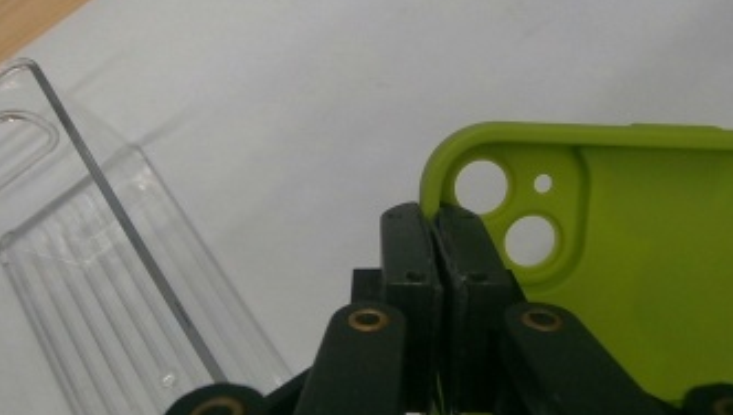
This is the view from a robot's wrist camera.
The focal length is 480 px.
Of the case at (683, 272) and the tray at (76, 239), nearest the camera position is the case.
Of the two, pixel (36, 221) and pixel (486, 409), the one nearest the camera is pixel (486, 409).
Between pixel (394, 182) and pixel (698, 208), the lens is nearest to pixel (698, 208).
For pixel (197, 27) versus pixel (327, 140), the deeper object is pixel (197, 27).
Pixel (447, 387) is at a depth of 8 centimetres.
